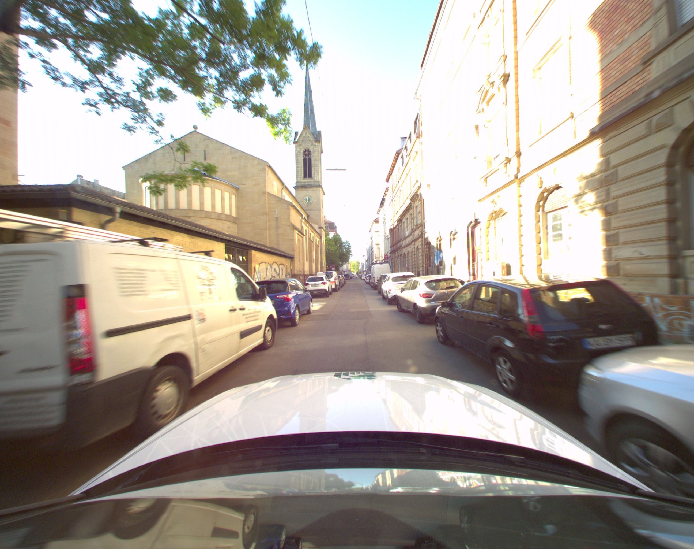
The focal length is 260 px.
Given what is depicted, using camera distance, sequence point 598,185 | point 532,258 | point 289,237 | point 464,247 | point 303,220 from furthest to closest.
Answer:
point 303,220, point 289,237, point 464,247, point 532,258, point 598,185

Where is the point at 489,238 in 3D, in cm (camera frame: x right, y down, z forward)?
(594, -145, 1124)

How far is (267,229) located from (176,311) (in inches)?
989

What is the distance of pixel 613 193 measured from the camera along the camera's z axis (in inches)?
226

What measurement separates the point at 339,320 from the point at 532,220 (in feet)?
23.1

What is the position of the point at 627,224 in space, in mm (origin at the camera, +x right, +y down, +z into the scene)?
(5806, -1015, 5474)

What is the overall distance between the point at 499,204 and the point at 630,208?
4911mm

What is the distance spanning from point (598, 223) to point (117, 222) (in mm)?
12327

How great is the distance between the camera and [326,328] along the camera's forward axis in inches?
299

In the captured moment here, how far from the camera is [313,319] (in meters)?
8.92

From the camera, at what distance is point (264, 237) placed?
26410 millimetres

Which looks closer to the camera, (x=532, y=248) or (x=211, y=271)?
(x=211, y=271)

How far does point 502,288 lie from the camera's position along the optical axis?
3.56 metres

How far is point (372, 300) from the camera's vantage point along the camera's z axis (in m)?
15.5

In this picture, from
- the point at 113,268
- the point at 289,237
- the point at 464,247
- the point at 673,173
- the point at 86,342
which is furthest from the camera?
the point at 289,237

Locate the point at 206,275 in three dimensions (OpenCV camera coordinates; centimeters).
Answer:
(-203, 4, 363)

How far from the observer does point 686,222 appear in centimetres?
476

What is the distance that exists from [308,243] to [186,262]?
34.7m

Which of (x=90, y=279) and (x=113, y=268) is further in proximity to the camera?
(x=113, y=268)

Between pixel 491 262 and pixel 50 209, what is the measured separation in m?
13.3

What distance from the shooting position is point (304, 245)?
105ft

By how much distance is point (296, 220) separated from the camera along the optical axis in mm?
29456

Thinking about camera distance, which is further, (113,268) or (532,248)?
(532,248)
